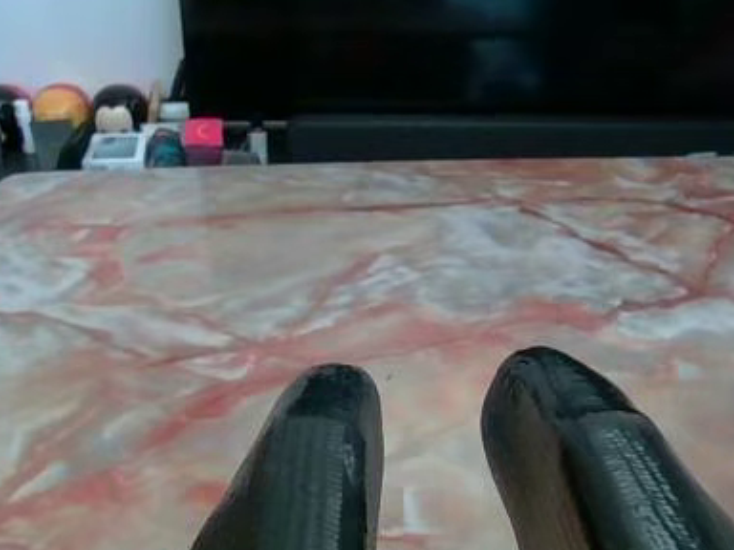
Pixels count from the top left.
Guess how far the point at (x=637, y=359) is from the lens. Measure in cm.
45.3 cm
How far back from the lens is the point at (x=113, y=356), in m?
0.462 m
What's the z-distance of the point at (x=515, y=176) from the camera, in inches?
30.9 in
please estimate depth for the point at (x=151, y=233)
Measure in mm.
647 mm
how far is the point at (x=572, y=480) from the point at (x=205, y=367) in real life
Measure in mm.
397 mm
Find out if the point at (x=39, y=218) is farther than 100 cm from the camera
No
